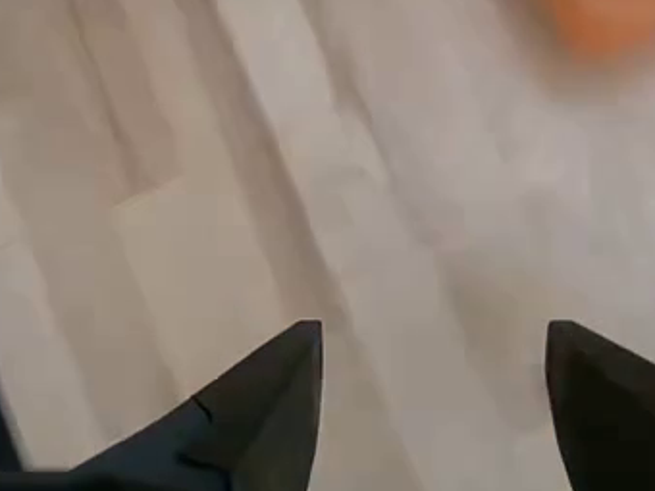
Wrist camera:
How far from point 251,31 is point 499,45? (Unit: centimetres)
Best guess: 12.0 cm.
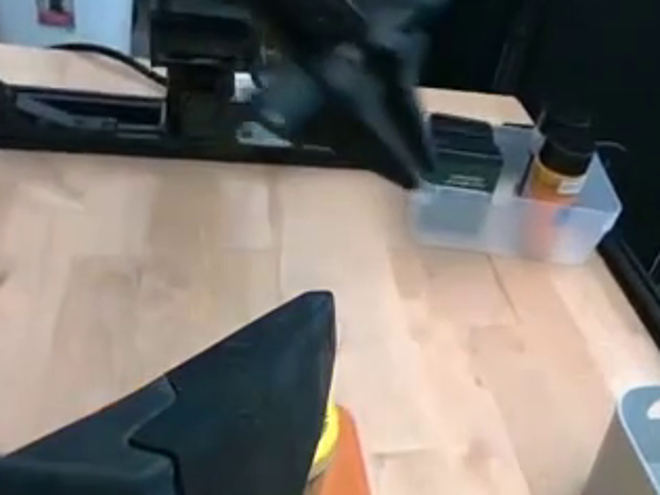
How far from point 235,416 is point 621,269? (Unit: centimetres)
Best guess: 56.7 cm.
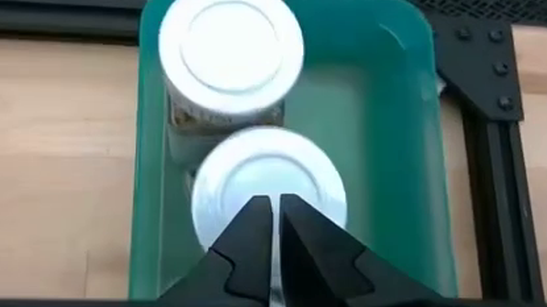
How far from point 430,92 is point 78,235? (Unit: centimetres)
Best guess: 18.1 cm.
